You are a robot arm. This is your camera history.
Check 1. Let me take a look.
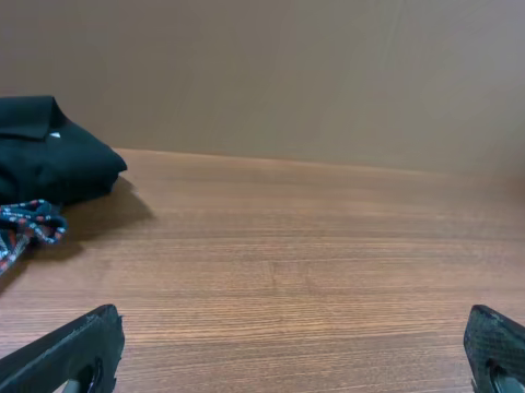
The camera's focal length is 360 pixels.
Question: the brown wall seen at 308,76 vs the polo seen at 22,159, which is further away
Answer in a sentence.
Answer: The brown wall is further away.

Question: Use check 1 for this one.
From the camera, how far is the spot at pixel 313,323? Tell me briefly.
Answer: Roughly 0.320 meters.

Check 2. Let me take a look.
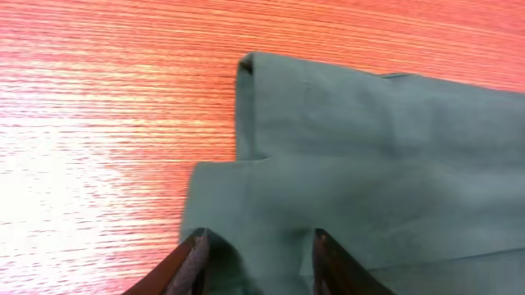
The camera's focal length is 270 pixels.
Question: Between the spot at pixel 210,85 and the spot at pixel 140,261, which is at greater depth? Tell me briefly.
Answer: Farther: the spot at pixel 210,85

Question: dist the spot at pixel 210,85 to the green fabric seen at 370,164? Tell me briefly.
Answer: Just about 0.084 meters.

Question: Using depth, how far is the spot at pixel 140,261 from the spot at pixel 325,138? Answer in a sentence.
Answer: I'd say 0.093 meters.

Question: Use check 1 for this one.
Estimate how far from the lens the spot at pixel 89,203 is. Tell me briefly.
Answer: Roughly 0.448 meters.

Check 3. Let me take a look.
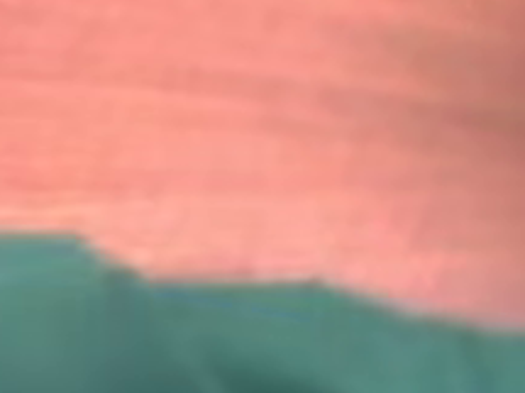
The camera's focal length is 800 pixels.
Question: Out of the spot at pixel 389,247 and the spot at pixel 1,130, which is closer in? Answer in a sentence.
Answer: It looks like the spot at pixel 1,130 is nearer.

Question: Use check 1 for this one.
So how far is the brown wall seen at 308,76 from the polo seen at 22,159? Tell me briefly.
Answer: Looks like 0.400 meters.

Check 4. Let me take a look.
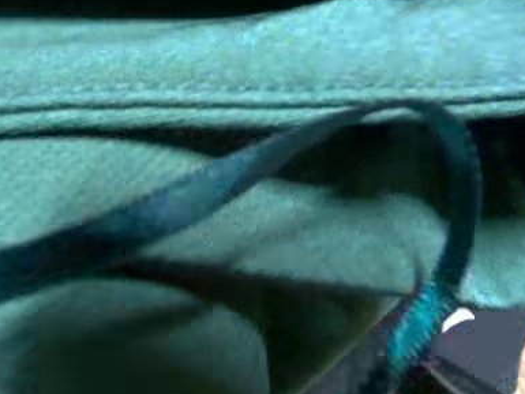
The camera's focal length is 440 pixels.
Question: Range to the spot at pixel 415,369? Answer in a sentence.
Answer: It's 0.092 meters away.

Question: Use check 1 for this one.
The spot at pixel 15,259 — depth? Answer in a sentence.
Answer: It's roughly 0.337 meters from the lens.

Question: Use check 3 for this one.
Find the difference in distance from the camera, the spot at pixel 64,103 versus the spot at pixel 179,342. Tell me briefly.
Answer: Close to 0.042 meters.

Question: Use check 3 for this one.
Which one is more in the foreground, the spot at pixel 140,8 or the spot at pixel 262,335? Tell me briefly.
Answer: The spot at pixel 262,335, I think.

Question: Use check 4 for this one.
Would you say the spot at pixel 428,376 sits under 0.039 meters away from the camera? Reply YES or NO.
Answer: NO

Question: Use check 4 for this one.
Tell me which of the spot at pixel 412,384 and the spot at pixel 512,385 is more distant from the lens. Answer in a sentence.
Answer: The spot at pixel 512,385 lies farther out.

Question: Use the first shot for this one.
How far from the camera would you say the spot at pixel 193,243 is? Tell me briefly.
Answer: Close to 0.404 meters.

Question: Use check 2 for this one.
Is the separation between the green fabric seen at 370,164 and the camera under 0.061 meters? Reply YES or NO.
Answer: NO

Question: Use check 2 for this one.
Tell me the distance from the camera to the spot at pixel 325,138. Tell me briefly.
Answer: Roughly 0.127 meters.

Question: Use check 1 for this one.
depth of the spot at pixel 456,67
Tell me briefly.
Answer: Looks like 0.576 meters.

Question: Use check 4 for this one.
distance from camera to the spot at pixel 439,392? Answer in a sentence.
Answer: It's 0.082 meters away.

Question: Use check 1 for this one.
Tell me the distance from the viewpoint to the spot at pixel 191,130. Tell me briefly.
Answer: Around 0.598 meters.

